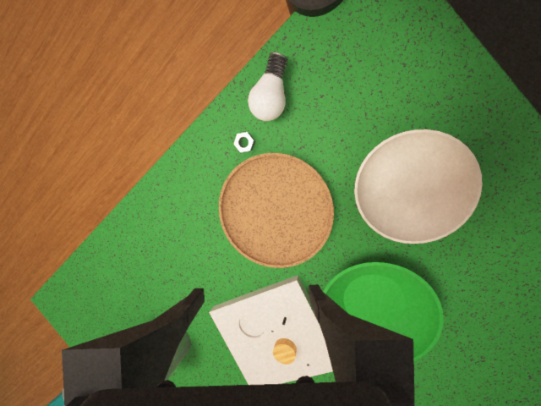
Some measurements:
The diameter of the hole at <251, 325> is 4.5 centimetres.
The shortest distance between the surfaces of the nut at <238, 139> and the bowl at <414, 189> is 15.0 centimetres.
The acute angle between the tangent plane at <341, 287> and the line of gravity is 46°.
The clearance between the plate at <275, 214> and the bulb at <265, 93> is 4.3 centimetres.
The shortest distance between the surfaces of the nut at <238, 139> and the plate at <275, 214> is 1.0 centimetres.
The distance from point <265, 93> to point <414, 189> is 23.0 centimetres.
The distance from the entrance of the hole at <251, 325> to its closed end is 0.5 centimetres.
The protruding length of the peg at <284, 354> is 1.3 centimetres.
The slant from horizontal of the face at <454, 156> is 52°.
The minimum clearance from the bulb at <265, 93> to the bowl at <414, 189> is 12.3 centimetres.
